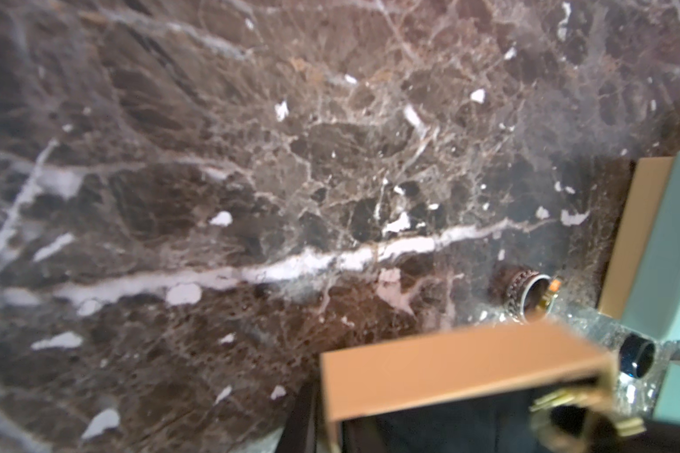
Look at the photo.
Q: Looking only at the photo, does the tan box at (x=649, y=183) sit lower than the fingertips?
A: No
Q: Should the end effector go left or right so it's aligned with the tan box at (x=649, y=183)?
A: Right
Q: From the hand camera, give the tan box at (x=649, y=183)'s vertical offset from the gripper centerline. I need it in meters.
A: Up by 0.042 m
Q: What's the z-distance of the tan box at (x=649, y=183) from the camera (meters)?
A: 0.143 m
